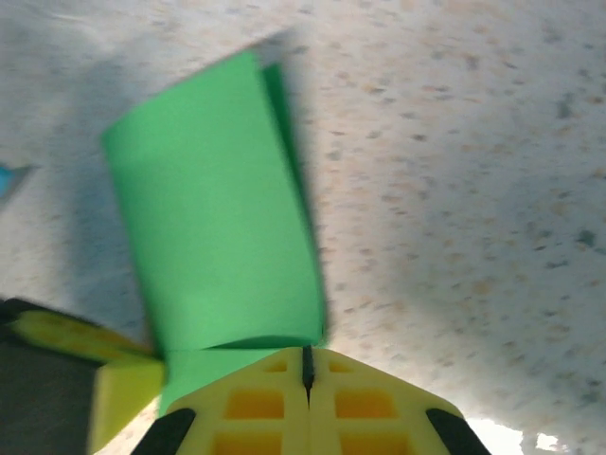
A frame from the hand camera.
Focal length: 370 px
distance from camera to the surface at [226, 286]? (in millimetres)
146 mm
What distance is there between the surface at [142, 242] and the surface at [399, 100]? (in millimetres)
122 mm
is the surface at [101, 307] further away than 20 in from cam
no
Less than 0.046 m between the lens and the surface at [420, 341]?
no
